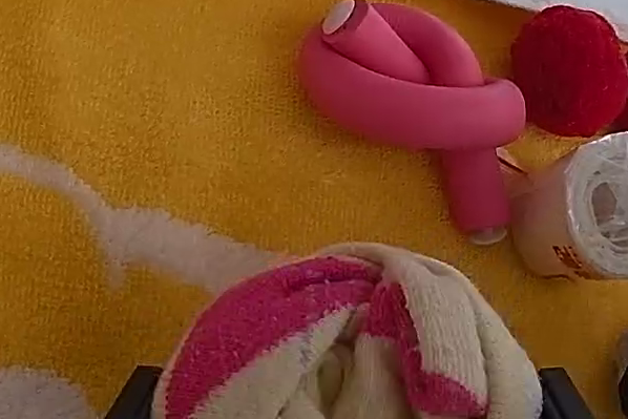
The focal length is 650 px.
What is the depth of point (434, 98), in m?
0.156
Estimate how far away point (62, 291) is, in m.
0.134
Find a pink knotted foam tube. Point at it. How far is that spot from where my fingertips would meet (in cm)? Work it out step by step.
Where the fingertips would meet: pixel (349, 377), depth ≈ 13.1 cm
Pink knotted foam tube: pixel (390, 74), depth ≈ 16.2 cm
Ahead = object depth − fingertip depth = 16.2 − 13.1 = 3.1 cm
Right of the fingertips ≈ 1.0 cm
Down from the fingertips ≈ -6.9 cm
Distance = √(ahead² + right² + down²) = √(3.1² + 1.0² + (-6.9)²) = 7.6 cm
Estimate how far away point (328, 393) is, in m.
0.098
